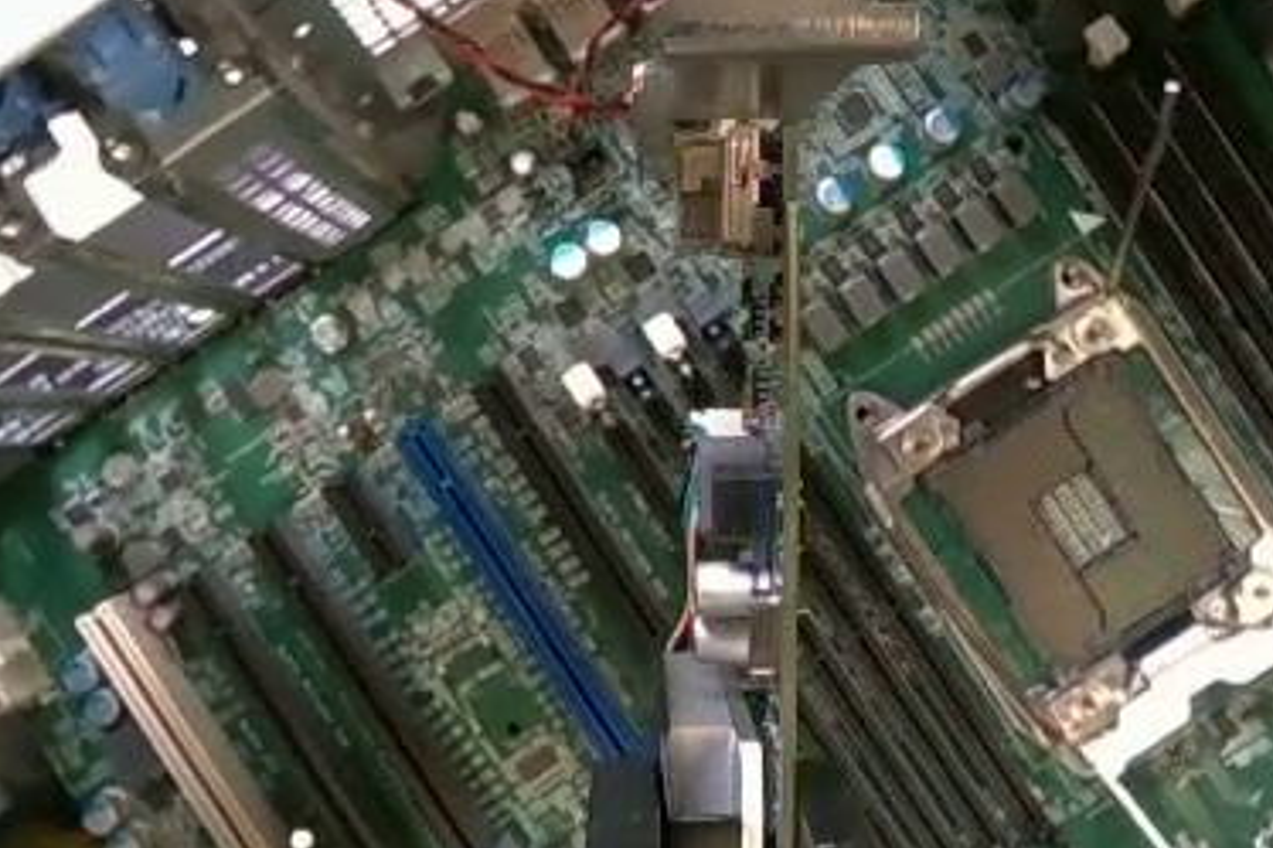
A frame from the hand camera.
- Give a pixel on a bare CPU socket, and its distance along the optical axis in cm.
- 1077,502, 30 cm
